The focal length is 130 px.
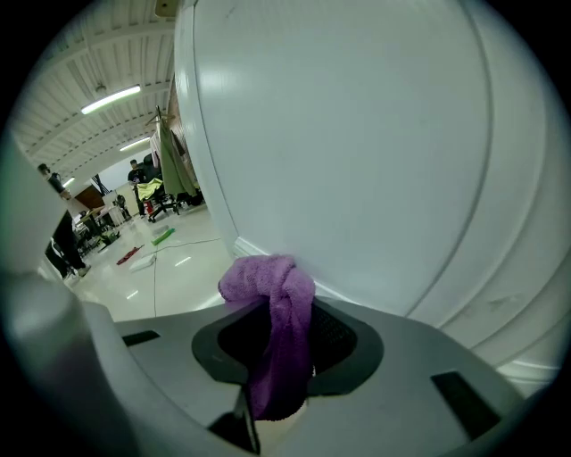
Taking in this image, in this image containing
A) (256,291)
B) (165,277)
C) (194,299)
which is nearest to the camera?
(256,291)

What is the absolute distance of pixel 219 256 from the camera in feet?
1.957

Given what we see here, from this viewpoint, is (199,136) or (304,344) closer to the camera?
(304,344)

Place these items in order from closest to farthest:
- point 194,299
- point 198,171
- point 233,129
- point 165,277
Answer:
1. point 233,129
2. point 198,171
3. point 194,299
4. point 165,277

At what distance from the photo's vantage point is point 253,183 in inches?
3.68

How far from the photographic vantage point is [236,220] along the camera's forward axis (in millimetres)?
149

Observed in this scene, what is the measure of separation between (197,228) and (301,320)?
114.3cm

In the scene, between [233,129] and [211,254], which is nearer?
[233,129]

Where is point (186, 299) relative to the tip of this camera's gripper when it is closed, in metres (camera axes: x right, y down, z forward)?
(-0.371, 0.205, 0.293)

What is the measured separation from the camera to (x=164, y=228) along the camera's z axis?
3.410 feet

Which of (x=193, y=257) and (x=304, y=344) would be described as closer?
(x=304, y=344)

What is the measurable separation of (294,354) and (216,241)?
767mm

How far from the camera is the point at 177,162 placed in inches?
48.39

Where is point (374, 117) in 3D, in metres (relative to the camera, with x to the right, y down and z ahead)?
(0.027, -0.036, 0.031)

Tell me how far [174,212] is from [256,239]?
2.445 meters

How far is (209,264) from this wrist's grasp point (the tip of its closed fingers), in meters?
0.581

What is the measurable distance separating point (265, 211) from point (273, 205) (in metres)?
0.012

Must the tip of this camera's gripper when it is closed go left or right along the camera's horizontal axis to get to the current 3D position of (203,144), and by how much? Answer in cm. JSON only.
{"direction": "left", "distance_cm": 8.7}

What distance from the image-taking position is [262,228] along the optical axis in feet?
0.380

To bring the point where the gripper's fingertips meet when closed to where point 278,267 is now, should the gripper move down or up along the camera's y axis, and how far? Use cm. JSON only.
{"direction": "up", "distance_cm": 2.4}

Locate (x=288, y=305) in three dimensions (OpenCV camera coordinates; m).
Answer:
(0.001, 0.055, 0.091)

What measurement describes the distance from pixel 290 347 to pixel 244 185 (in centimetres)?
13.6

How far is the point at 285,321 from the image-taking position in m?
0.090

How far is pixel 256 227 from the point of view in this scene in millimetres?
123

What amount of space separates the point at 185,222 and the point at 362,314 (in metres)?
1.581

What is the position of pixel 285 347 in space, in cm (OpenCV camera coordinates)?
(-0.1, 9.4, 8.8)

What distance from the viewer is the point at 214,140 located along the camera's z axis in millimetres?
106
